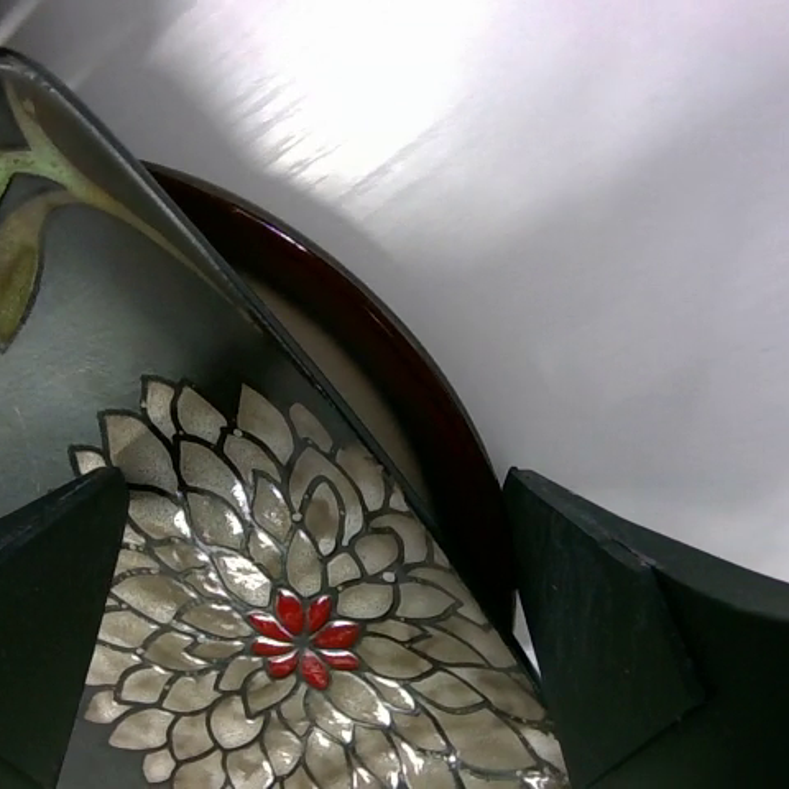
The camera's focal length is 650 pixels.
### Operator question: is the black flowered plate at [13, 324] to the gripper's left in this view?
yes

